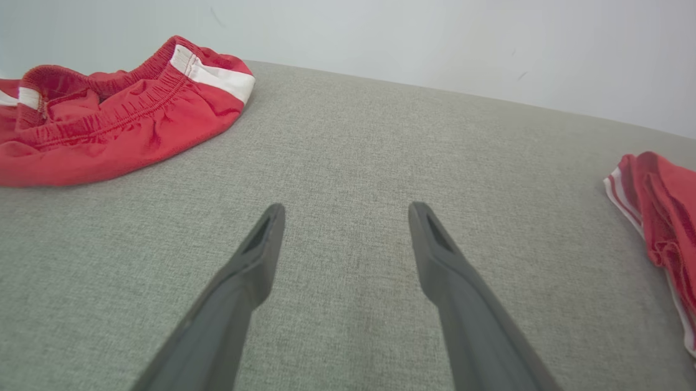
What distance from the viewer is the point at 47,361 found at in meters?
0.13

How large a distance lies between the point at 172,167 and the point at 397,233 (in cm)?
17.1

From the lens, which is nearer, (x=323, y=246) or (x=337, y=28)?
(x=323, y=246)

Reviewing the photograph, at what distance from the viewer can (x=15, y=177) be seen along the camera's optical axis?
187 mm

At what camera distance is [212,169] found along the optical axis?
0.732ft

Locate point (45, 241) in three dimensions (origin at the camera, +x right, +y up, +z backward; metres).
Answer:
(-0.183, -0.028, -0.170)

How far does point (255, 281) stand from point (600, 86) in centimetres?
71.9

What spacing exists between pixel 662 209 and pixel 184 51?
391 mm

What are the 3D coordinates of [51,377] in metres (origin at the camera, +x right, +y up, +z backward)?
(-0.137, -0.084, -0.126)

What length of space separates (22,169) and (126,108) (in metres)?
0.08

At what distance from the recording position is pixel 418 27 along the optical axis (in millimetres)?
528

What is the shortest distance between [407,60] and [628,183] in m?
0.42

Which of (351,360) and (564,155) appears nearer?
(351,360)

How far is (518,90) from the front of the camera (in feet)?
1.89

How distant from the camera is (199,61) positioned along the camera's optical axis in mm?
268

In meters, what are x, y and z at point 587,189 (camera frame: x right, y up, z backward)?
(0.201, 0.005, -0.251)

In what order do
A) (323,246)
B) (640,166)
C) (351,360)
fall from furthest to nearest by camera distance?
(640,166) → (323,246) → (351,360)

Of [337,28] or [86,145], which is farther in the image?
[337,28]

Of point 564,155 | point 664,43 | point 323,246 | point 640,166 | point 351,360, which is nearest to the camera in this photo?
point 351,360

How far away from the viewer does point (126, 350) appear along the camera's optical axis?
13.6cm

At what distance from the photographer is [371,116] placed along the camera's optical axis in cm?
30.8

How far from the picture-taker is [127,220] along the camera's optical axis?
18.5cm

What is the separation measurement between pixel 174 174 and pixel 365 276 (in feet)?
0.51
